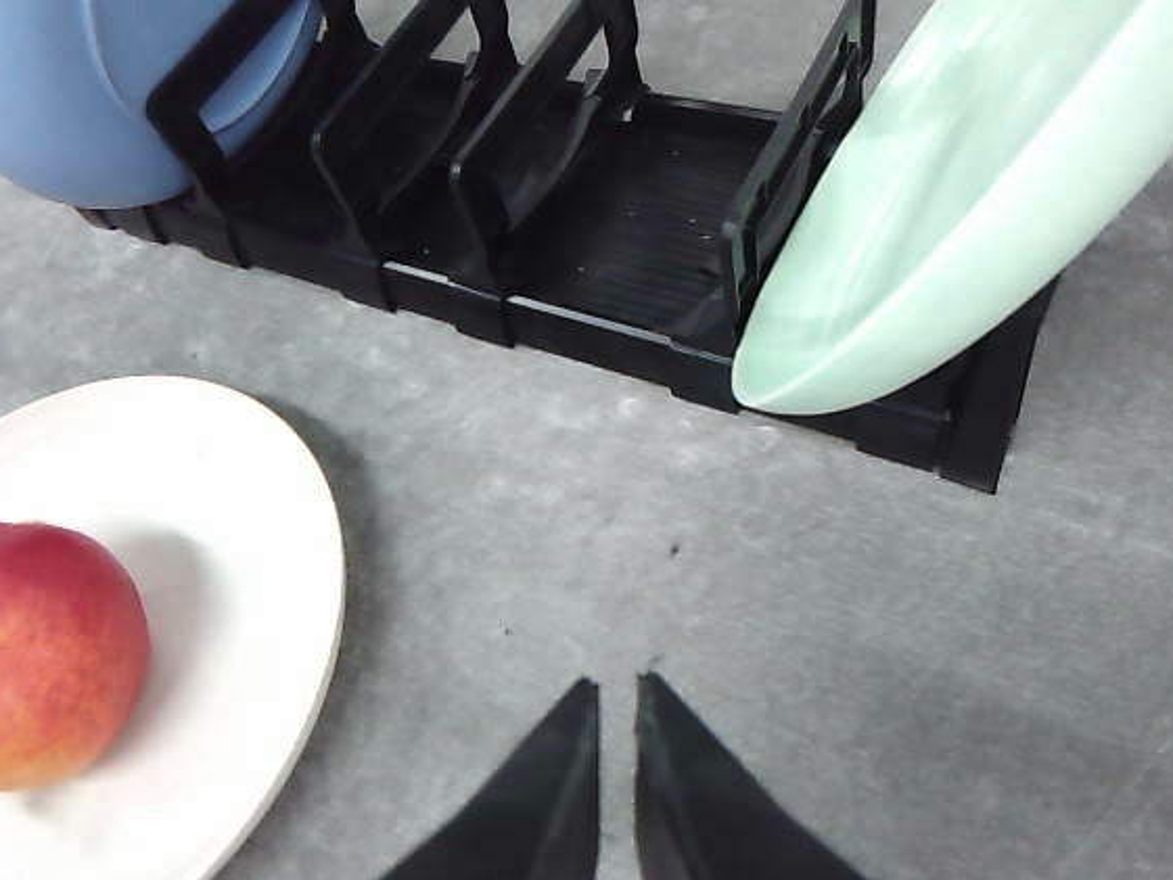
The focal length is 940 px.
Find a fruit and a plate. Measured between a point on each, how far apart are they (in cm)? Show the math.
Fruit: at (24, 653), depth ≈ 23.7 cm
Plate: at (245, 527), depth ≈ 31.4 cm
Difference across the image ≈ 3.7 cm
Depth difference = 31.4 - 23.7 = 7.7 cm
Distance = √(difference across the image² + depth difference²) = √(3.7² + 7.7²) = 8.5 cm
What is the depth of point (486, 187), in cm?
28.8
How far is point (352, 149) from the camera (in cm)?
30.8
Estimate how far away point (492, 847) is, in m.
0.08
